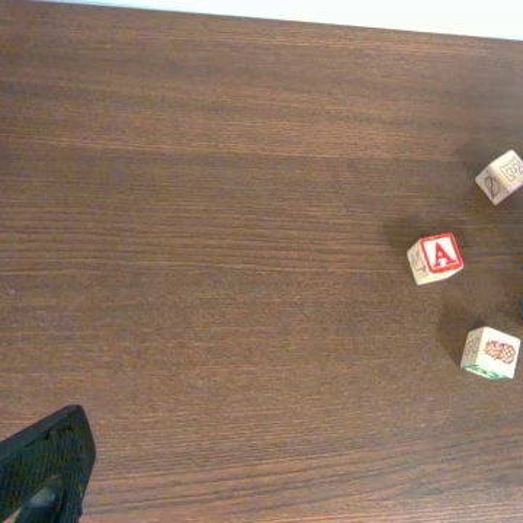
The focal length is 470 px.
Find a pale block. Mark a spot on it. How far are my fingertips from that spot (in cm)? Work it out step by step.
Where the fingertips would meet: pixel (321, 429), depth ≈ 9.5 cm
Pale block: pixel (491, 347), depth ≈ 35.3 cm
Forward = object depth − fingertip depth = 35.3 − 9.5 = 25.8 cm
Right of the fingertips ≈ 12.5 cm
Down from the fingertips ≈ 3.0 cm
Distance = √(forward² + right² + down²) = √(25.8² + 12.5² + 3.0²) = 28.8 cm
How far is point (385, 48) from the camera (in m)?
0.47
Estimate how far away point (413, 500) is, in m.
0.34
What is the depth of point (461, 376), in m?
0.38
